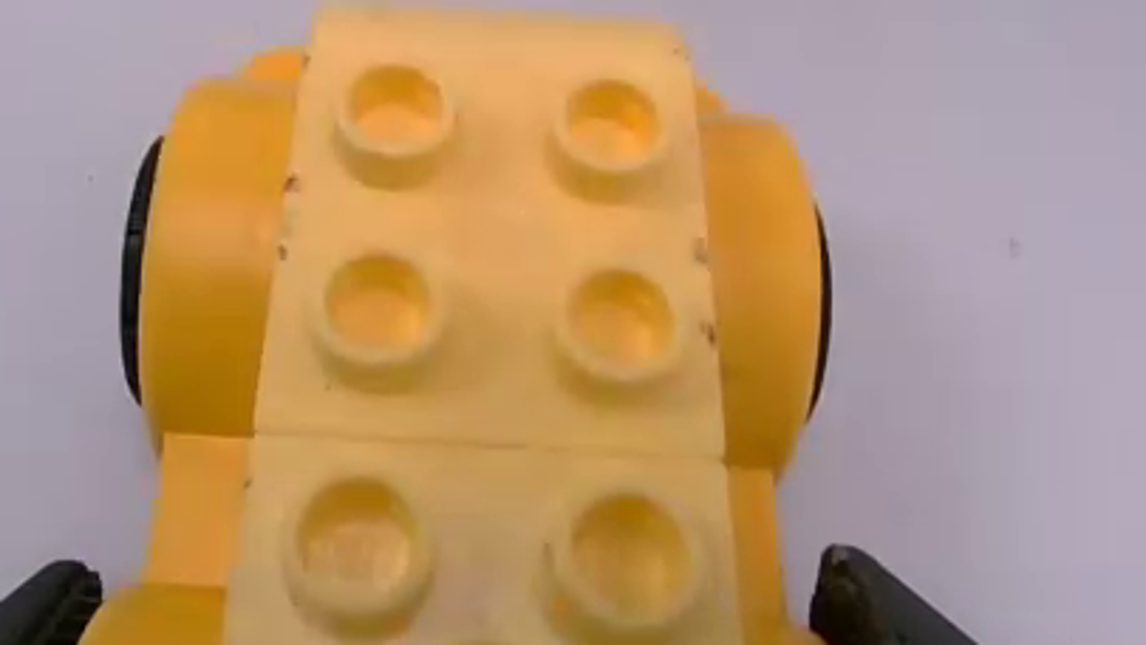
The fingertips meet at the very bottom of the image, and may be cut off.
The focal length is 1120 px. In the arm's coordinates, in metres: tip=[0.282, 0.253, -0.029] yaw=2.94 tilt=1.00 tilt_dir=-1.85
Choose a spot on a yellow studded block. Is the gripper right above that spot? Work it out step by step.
Yellow studded block: pixel (488, 281)
Going straight down, the gripper lands at: (447, 623)
Offset right in the picture ≈ -0.001 m
Offset up in the picture ≈ 0.014 m
Picture right, in the arm's axes = (cos(yaw), sin(yaw)) = (cos(2.94), sin(2.94)) = (-0.980, 0.200)
Picture up, in the arm's axes = (-sin(yaw), cos(yaw)) = (-0.200, -0.980)
Move = offset right × picture right + offset up × picture up = -0.001 × (-0.980, 0.200) + 0.014 × (-0.200, -0.980) = (-0.002, -0.014) m
New position = tip + move = (0.282, 0.253) + (-0.002, -0.014) = (0.280, 0.239) m
Distance to move = √((-0.002)² + (-0.014)²) = 0.014 m
Lined up (within 0.02 m)? 0.014 < 0.02, so yes
